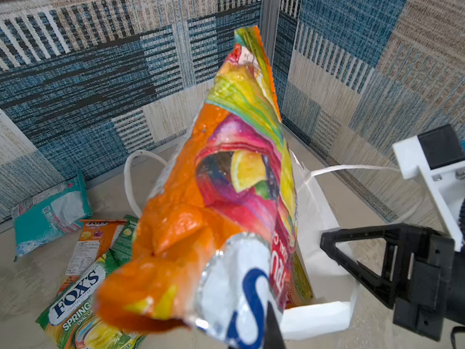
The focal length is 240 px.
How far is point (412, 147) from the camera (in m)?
0.21
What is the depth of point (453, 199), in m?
0.20
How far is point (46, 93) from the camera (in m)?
0.42
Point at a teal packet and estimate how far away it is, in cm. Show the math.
Location: (46, 216)
Edge pixels: (36, 194), (59, 237)
Apparent span = √((59 − 36)² + (237 − 194)²) = 49 px
Physical span ≈ 10.2 cm
Depth = focal length × physical span ÷ apparent span = 240 × 10.2 ÷ 49 = 50.0 cm
